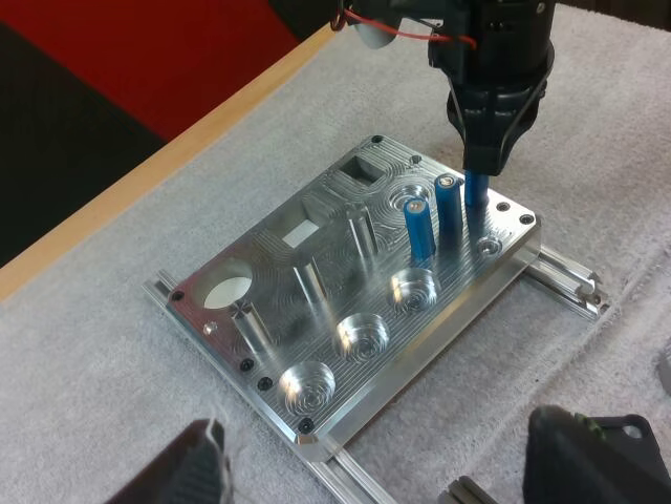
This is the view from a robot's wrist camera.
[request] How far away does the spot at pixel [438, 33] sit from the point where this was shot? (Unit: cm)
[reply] 35.5 cm.
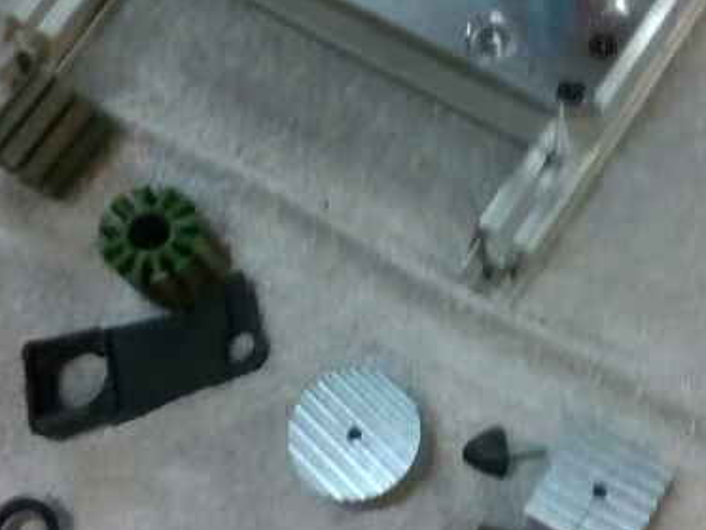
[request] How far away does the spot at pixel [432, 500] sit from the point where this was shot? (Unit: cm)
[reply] 43.0 cm.
